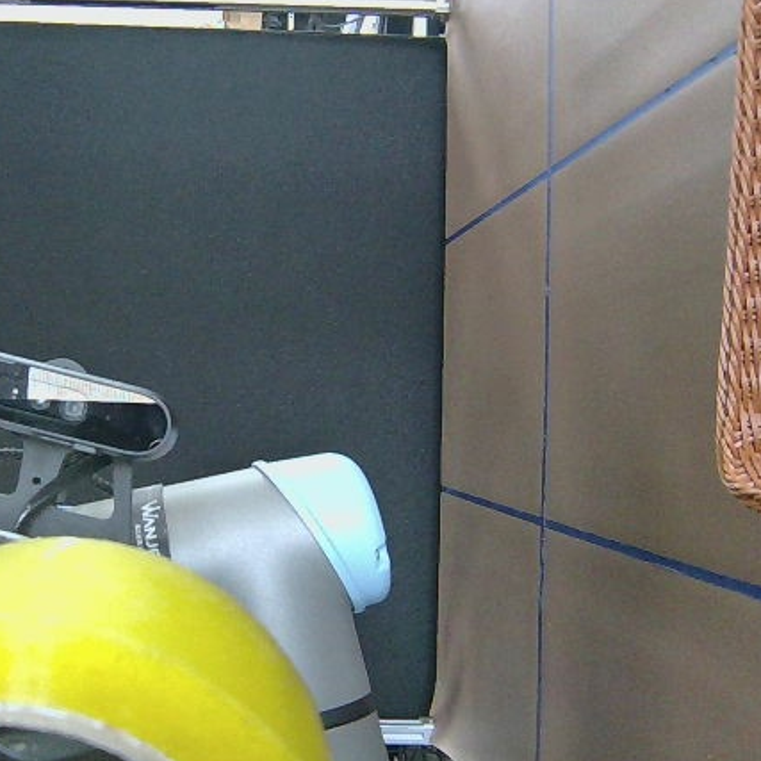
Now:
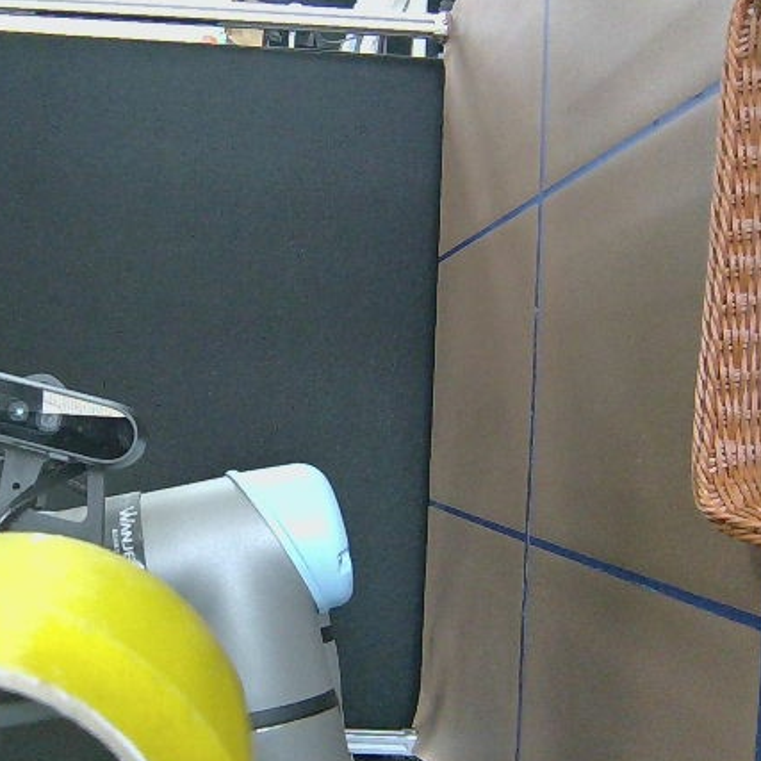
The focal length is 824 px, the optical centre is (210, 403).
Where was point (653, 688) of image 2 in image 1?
[677, 672]
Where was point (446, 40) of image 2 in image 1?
[448, 17]
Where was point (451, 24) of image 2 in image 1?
[453, 1]
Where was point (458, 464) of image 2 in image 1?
[470, 448]
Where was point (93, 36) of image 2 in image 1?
[89, 24]
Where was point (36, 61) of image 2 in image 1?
[32, 51]
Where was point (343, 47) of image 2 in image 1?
[343, 29]
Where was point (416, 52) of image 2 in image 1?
[417, 32]
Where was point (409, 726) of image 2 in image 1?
[425, 715]
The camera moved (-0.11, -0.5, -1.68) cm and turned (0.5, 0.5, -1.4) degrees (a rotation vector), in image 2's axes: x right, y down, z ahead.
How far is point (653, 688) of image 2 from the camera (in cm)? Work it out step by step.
In image 1: (677, 672)
Lens distortion: small
With the camera's turn undone = (677, 672) rotated by (-0.5, -0.5, 1.4) degrees = (662, 690)
Disparity in x = 662 - 653 = 9 px, too small to triangulate
Depth ≈ 68.9 cm
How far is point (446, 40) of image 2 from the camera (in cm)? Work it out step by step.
In image 1: (448, 17)
Lens distortion: small
With the camera's turn undone = (448, 17) rotated by (-0.5, -0.5, 1.4) degrees = (448, 32)
Disparity in y = 32 - 40 = -8 px, too small to triangulate
Depth ≈ 135.2 cm
